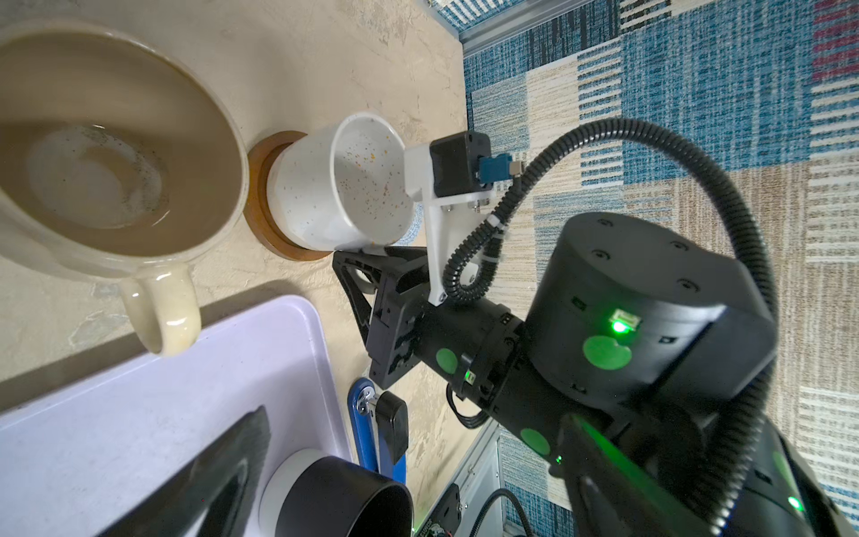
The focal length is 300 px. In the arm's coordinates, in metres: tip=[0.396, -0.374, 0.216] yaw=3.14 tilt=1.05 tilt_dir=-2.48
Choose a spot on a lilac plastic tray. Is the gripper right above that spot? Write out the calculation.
Lilac plastic tray: pixel (99, 441)
Where the gripper would land: (181, 356)
Error right in the picture ≈ -0.036 m
Error up in the picture ≈ -0.039 m
Picture right, in the arm's axes = (cos(yaw), sin(yaw)) = (cos(3.14), sin(3.14)) = (-1.000, 0.002)
Picture up, in the arm's axes = (-sin(yaw), cos(yaw)) = (-0.002, -1.000)
Move = error right × picture right + error up × picture up = -0.036 × (-1.000, 0.002) + (-0.039) × (-0.002, -1.000) = (0.036, 0.039) m
Goal = tip + move = (0.396, -0.374) + (0.036, 0.039) = (0.432, -0.335) m
Length of the move = √(0.036² + 0.039²) = 0.053 m
Lined up (within 0.02 m)? 0.053 ≥ 0.02, so no
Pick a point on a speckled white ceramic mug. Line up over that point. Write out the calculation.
Speckled white ceramic mug: pixel (123, 161)
Where the gripper would land: (181, 356)
Error right in the picture ≈ -0.038 m
Error up in the picture ≈ 0.115 m
Picture right, in the arm's axes = (cos(yaw), sin(yaw)) = (cos(3.14), sin(3.14)) = (-1.000, 0.002)
Picture up, in the arm's axes = (-sin(yaw), cos(yaw)) = (-0.002, -1.000)
Move = error right × picture right + error up × picture up = -0.038 × (-1.000, 0.002) + 0.115 × (-0.002, -1.000) = (0.038, -0.115) m
Goal = tip + move = (0.396, -0.374) + (0.038, -0.115) = (0.434, -0.489) m
Length of the move = √(0.038² + (-0.115)²) = 0.121 m
Already lined up (within 0.02 m)? 0.121 ≥ 0.02, so no
